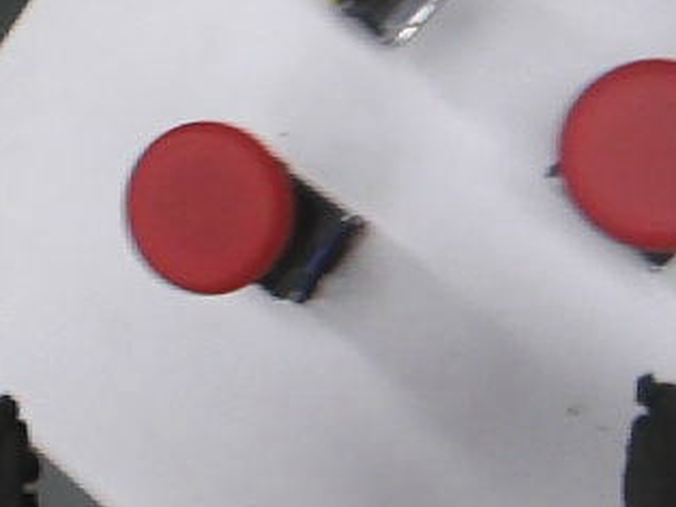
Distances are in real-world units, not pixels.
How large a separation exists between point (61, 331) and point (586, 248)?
15.3 cm

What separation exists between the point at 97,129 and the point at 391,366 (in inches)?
4.42

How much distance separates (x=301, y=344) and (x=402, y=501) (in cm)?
5.0

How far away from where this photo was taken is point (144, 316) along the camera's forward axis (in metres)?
0.306

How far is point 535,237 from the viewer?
0.282 m

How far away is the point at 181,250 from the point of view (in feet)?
0.741

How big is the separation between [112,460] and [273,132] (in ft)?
0.346

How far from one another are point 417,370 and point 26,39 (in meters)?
0.155

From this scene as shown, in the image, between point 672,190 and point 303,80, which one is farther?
point 303,80

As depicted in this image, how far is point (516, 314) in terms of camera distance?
0.282 m

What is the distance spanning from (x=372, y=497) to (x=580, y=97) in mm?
130

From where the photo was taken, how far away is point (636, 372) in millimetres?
275

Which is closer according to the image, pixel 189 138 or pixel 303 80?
pixel 189 138

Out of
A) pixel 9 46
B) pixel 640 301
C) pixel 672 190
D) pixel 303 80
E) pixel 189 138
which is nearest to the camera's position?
pixel 672 190

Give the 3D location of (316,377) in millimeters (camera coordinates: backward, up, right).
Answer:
(-294, -34, -6)

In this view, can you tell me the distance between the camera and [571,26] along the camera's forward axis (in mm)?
283

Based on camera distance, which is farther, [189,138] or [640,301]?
[640,301]

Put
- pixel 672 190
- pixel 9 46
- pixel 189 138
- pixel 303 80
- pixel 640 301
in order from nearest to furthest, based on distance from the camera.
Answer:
pixel 672 190, pixel 189 138, pixel 640 301, pixel 303 80, pixel 9 46

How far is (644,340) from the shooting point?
0.902 feet

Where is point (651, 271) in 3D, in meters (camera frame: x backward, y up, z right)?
(-0.275, -0.005, 0.081)

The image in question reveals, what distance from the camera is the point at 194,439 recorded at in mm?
301

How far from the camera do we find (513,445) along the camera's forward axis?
281 mm

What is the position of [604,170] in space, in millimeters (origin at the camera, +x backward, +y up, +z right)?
(-208, 16, 52)
